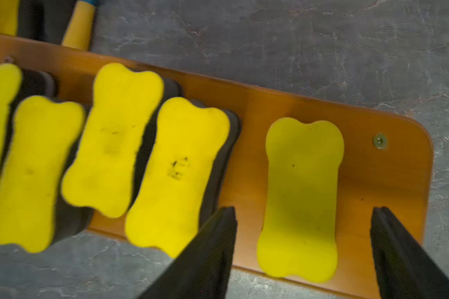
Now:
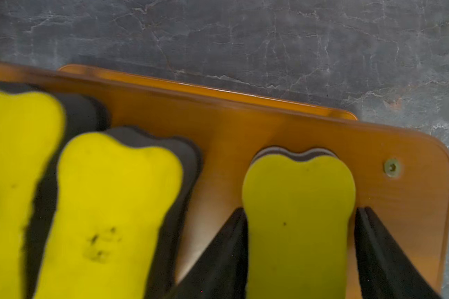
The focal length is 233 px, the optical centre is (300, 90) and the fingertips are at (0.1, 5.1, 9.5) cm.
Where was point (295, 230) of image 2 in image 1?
[300, 171]
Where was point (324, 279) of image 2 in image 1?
[320, 209]
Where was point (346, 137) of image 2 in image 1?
[344, 116]
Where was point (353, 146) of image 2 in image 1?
[349, 122]
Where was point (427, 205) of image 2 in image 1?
[408, 174]
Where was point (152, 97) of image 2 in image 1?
[211, 82]
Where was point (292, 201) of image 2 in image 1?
[299, 148]
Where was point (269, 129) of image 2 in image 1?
[286, 106]
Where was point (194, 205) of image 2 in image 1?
[233, 159]
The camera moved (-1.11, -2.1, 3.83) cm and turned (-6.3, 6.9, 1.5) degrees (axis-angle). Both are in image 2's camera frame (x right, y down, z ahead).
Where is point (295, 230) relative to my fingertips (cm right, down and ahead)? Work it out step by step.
Same point in image 1: (300, 171)
Lens distortion: small
Corrected for the turn = (300, 171) rotated by (6.3, -6.9, -1.5) degrees = (274, 144)
Parallax in y = 144 - 230 = -86 px
Pixels from centre = 144 - 90 = 54 px
Depth = (focal length · move down - pixels from centre · move ahead) / parallax = (233 · (-2.1) - 54 · 3.83) / (-86) = (-489.3 - 206.82) / (-86) = -696.12 / (-86) = 8.1 cm
Right of the camera ≈ -0.2 cm
Down from the camera ≈ 4.6 cm
Offset = (right, down, depth) - fingertips = (-0.2, 4.6, 8.1) - (0.1, 5.1, 9.5) = (-0.3, -0.5, -1.4) cm
Is that point where the fingertips would close? maybe
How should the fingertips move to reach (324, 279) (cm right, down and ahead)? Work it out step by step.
Same point in image 1: (320, 209)
Lens distortion: small
Corrected for the turn = (320, 209) rotated by (6.3, -6.9, -1.5) degrees = (294, 178)
Parallax in y = 178 - 279 = -101 px
Pixels from centre = 178 - 90 = 88 px
Depth = (focal length · move down - pixels from centre · move ahead) / parallax = (233 · (-2.1) - 88 · 3.83) / (-101) = (-489.3 - 337.04) / (-101) = -826.34 / (-101) = 8.2 cm
Right of the camera ≈ 0.8 cm
Down from the camera ≈ 6.2 cm
Offset = (right, down, depth) - fingertips = (0.8, 6.2, 8.2) - (0.1, 5.1, 9.5) = (0.7, 1.1, -1.3) cm
Is that point where the fingertips would close? yes
